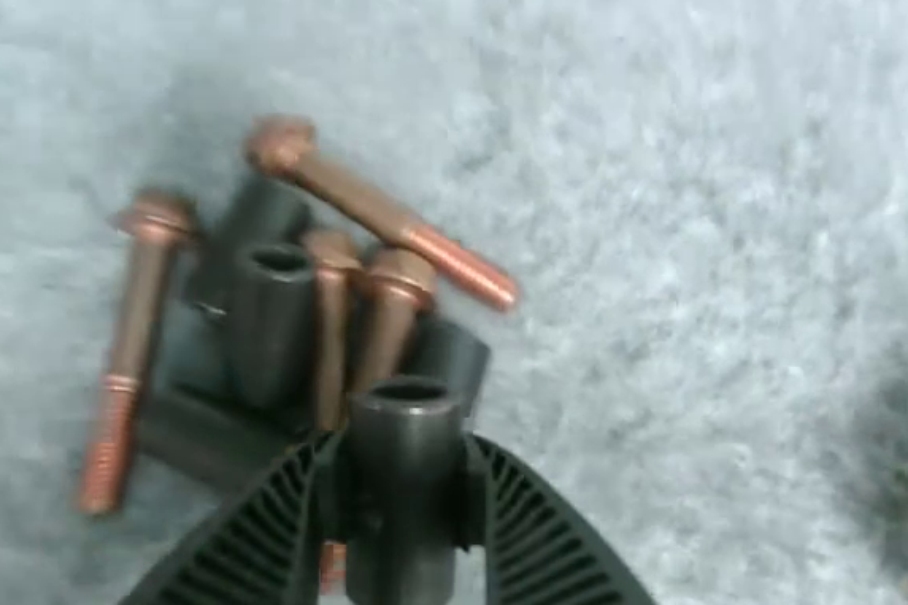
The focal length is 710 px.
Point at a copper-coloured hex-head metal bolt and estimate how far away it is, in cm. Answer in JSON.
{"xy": [283, 142], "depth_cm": 16.7}
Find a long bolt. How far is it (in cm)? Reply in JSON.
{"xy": [332, 251], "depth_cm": 15.8}
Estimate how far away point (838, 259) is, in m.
0.176
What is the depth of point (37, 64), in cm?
19.7
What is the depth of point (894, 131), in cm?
18.8
